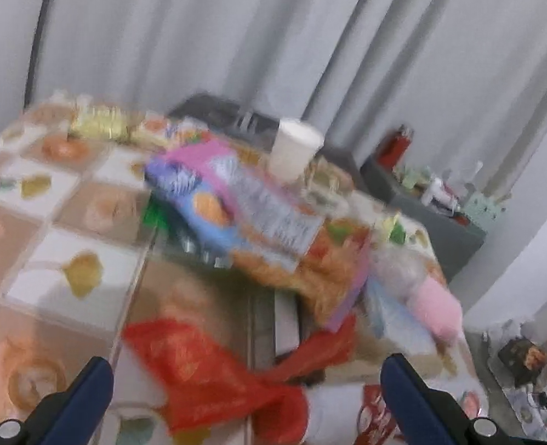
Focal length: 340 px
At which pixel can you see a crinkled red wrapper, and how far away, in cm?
208,384, 18.5 cm
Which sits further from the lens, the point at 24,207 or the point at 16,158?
the point at 16,158
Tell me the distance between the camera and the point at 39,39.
87.4 cm
